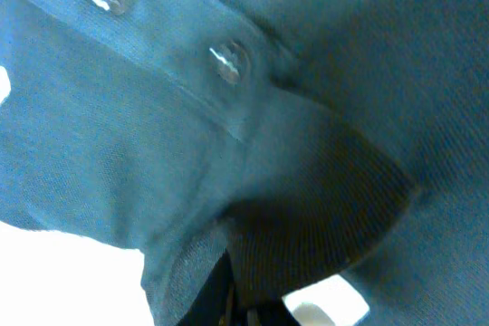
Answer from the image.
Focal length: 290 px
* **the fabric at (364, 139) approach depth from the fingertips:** 0.6 inches.
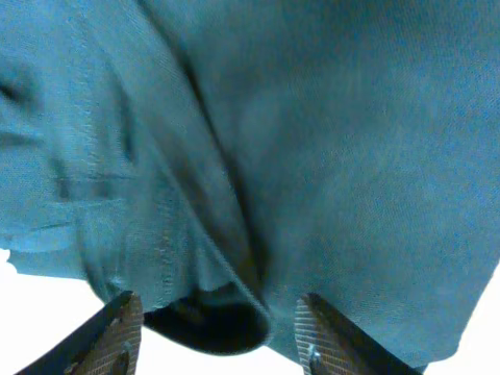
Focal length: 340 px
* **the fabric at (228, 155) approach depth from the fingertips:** 2.4 inches.
